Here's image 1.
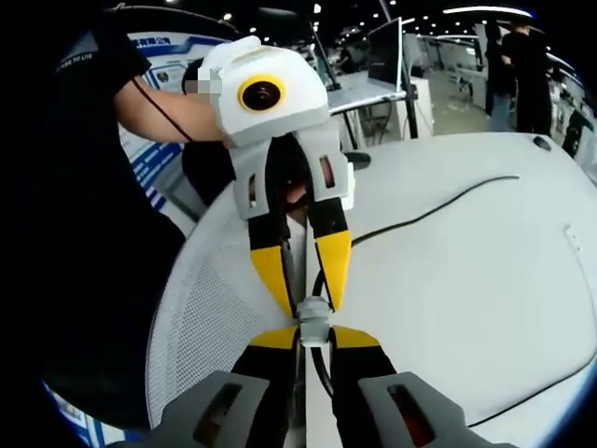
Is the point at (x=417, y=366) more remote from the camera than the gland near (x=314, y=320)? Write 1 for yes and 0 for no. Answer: 1
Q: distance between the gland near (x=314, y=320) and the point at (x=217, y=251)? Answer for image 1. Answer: 7.9 inches
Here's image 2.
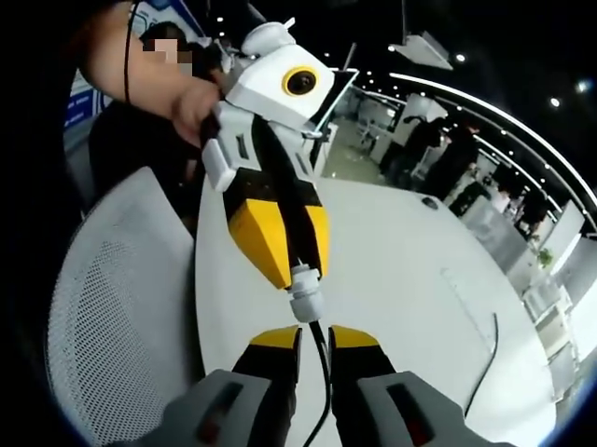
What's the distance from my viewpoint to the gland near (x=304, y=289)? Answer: 4.0 inches
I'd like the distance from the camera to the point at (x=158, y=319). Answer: 6.9 inches
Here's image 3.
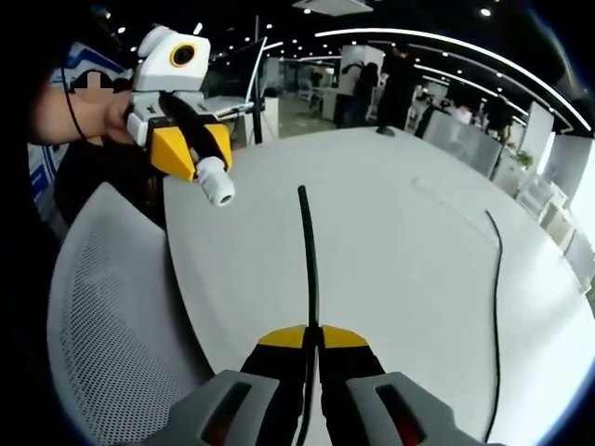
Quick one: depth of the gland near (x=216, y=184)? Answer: 4.2 inches
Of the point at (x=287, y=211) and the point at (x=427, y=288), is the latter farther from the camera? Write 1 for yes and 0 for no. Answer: 0
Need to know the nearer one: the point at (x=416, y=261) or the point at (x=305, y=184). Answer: the point at (x=416, y=261)
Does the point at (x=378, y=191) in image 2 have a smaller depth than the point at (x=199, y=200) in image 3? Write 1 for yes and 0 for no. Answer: 0
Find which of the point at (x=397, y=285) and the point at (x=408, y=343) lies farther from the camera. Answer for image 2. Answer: the point at (x=397, y=285)
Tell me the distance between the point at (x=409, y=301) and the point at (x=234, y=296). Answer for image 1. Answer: 9.3 inches
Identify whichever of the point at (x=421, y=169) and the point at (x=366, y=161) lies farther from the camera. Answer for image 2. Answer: the point at (x=366, y=161)
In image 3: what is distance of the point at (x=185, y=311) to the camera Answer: 8.6 inches
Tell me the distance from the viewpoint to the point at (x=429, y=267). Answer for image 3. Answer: 10.8 inches
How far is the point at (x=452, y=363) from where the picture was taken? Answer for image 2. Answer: 9.4 inches
